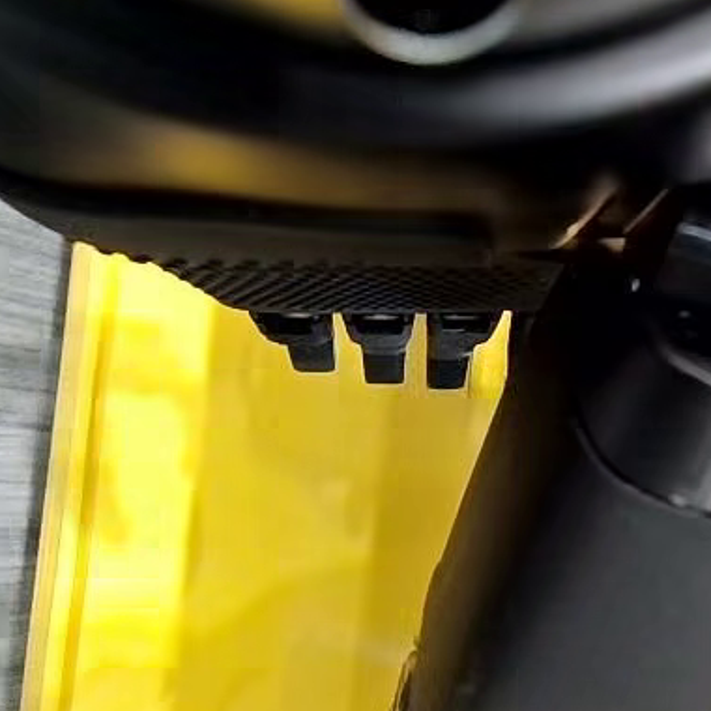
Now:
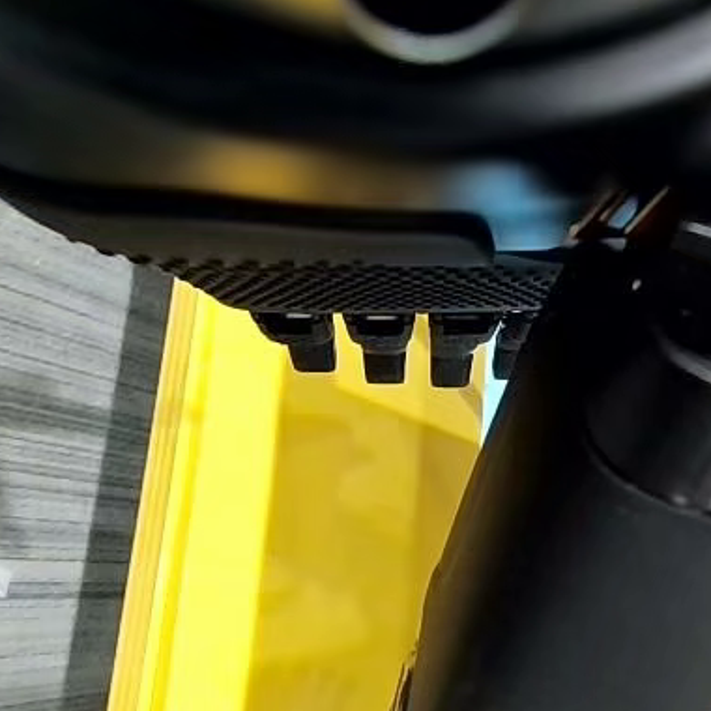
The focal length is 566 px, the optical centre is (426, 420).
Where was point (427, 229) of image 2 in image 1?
on the gripper
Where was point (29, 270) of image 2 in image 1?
out of view
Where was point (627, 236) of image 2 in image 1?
on the gripper
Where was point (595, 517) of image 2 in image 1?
on the gripper
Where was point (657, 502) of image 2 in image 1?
on the gripper
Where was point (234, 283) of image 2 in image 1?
on the gripper
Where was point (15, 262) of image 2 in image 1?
out of view
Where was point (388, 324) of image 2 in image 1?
on the gripper
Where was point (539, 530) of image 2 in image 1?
on the gripper
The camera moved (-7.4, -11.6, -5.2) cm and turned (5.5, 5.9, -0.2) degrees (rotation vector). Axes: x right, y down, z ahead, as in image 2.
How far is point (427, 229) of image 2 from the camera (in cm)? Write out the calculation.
Match in image 1: it moves with the camera, so can't triangulate
Depth ≈ 6.2 cm
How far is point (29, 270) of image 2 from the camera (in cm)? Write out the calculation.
Match in image 1: out of view, so can't triangulate
Depth ≈ 50.2 cm
